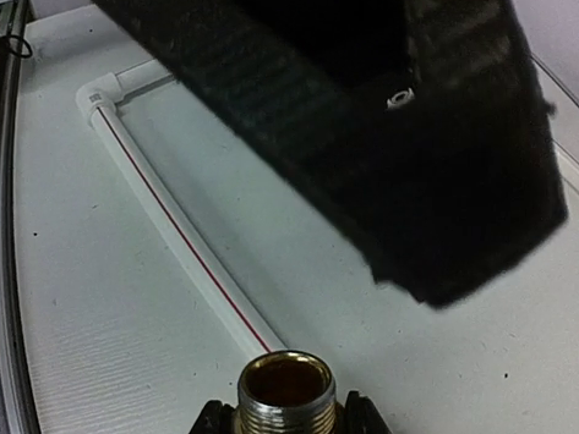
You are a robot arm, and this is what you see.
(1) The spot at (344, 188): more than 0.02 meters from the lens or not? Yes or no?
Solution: yes
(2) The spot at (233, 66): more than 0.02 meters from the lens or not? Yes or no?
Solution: yes
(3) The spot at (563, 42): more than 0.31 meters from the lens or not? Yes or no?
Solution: yes
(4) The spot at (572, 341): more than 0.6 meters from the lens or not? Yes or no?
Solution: no
